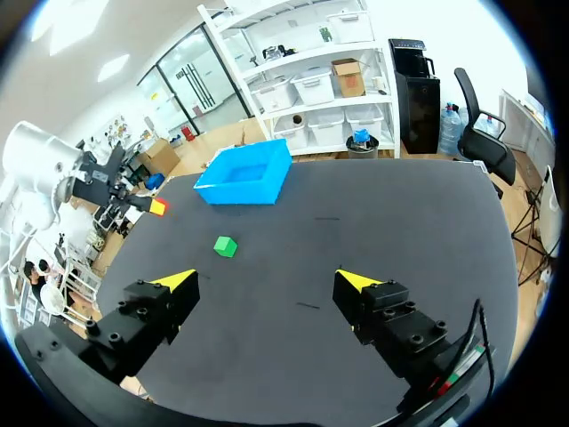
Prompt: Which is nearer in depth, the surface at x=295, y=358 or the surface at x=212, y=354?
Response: the surface at x=295, y=358

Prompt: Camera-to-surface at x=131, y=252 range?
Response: approx. 526 millimeters

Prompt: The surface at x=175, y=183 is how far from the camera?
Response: approx. 739 millimeters

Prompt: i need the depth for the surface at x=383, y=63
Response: approx. 1004 millimeters

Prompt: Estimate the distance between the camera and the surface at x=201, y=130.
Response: approx. 3971 millimeters

